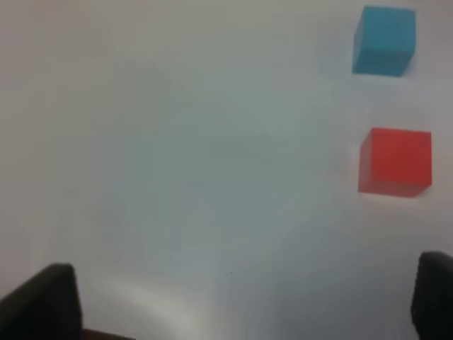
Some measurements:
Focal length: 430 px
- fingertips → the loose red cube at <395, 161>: 22.0 cm
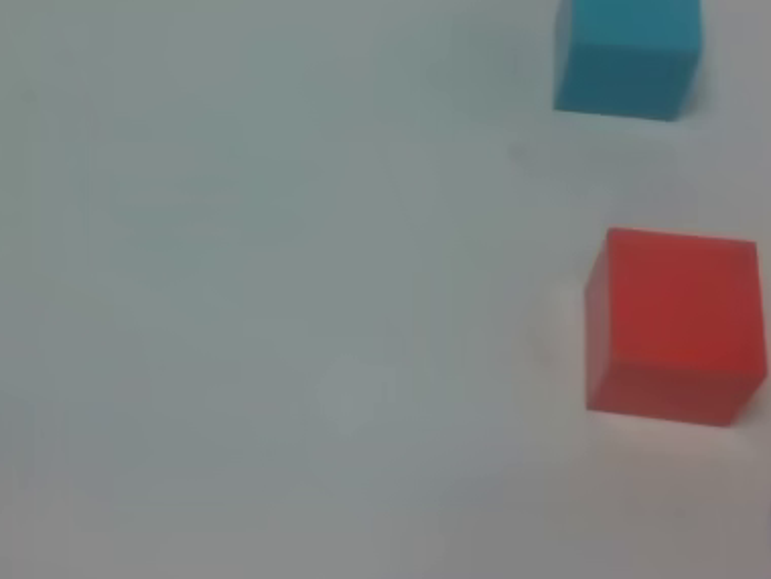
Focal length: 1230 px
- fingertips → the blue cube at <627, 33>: 30.5 cm
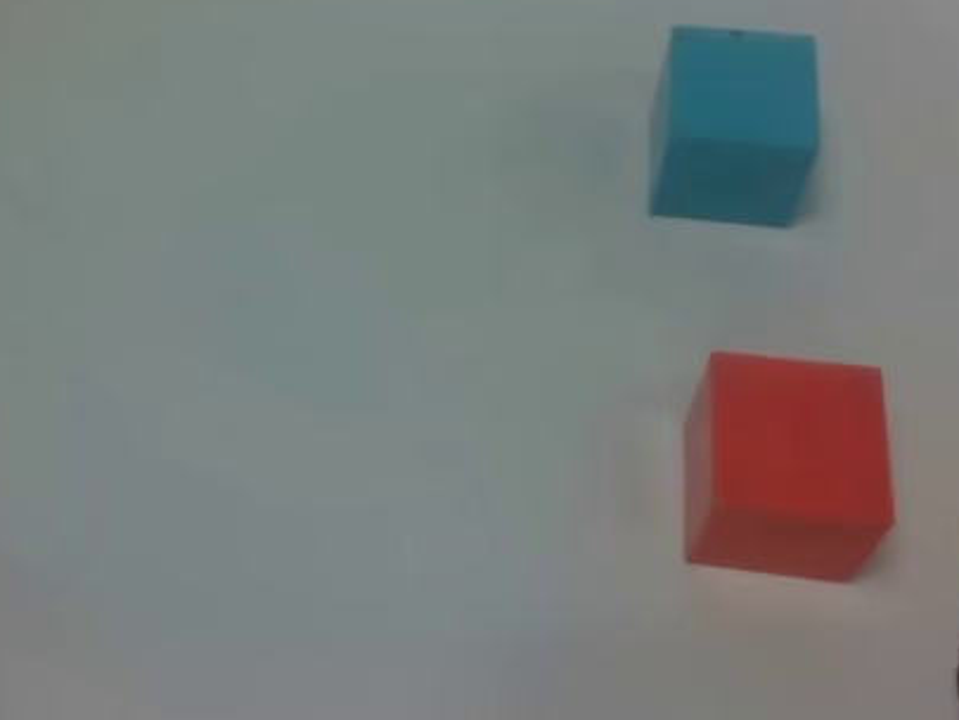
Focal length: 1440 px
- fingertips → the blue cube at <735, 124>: 30.5 cm
